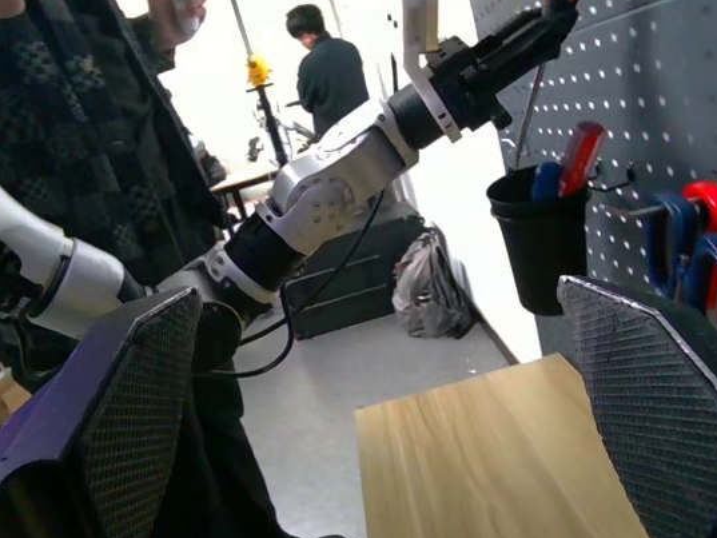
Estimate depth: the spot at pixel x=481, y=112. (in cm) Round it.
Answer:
The depth is 38 cm.
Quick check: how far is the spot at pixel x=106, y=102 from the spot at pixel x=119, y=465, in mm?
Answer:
It comes to 684 mm.
